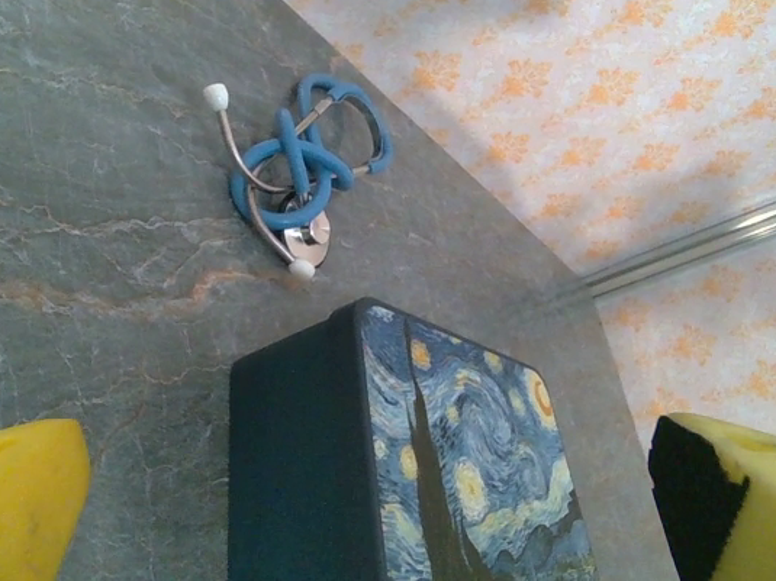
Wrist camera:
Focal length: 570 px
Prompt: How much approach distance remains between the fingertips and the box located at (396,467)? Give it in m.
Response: 0.070

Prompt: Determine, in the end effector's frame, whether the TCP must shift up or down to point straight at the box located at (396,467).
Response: down

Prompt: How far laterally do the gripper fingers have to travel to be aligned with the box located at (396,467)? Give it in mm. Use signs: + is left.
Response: -10

